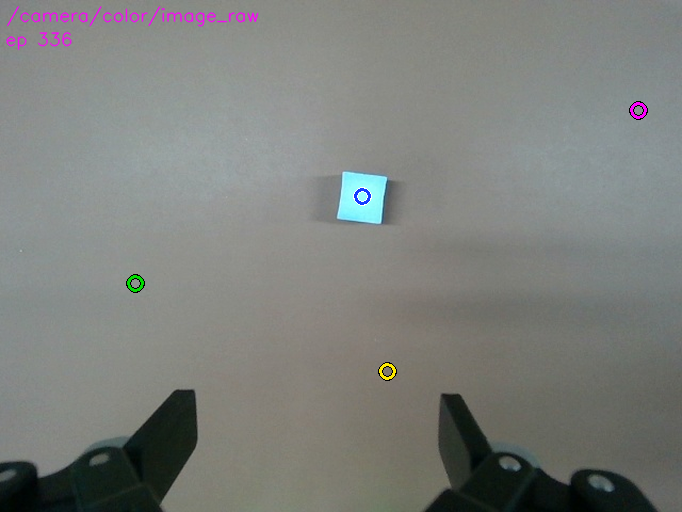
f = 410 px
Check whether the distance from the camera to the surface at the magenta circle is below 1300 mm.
Yes
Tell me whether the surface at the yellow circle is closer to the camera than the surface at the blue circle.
No
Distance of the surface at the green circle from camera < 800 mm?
Yes
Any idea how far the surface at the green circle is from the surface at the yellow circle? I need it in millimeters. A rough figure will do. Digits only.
404
